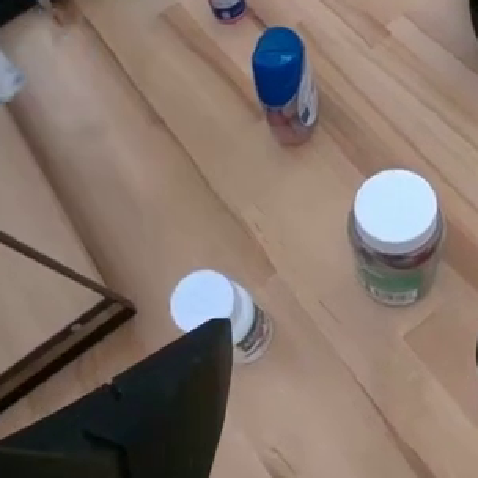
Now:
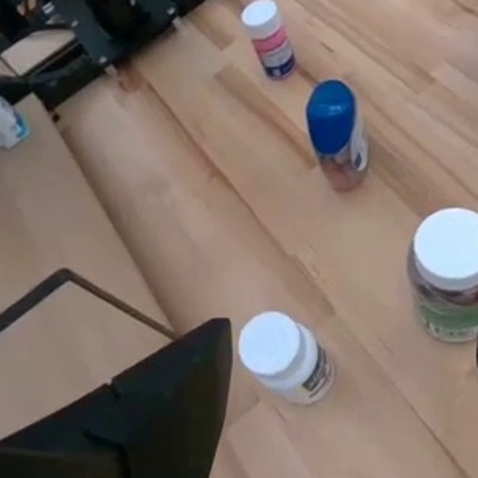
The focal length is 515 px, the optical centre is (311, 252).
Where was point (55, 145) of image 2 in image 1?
out of view
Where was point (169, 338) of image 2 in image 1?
[100, 296]
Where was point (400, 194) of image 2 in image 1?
[347, 151]
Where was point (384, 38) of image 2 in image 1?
out of view
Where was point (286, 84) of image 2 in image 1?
[236, 28]
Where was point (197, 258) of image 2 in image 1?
[134, 211]
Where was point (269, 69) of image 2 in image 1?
[218, 11]
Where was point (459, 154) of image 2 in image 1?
[410, 114]
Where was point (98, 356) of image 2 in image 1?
[23, 311]
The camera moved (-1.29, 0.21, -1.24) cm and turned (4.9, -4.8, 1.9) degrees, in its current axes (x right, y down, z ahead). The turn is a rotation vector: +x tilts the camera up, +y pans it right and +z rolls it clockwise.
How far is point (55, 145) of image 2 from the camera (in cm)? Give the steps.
Same point in image 1: out of view, so can't triangulate
Estimated depth ≈ 56.4 cm
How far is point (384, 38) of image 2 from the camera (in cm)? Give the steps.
Same point in image 1: out of view, so can't triangulate
Estimated depth ≈ 57.2 cm
